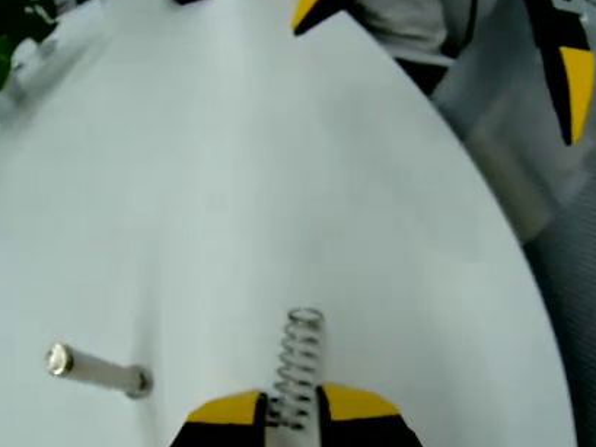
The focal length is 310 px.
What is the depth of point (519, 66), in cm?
14.3
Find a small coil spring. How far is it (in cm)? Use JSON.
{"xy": [302, 342], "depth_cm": 13.1}
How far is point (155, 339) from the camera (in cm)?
13.6
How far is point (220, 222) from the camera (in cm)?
16.7
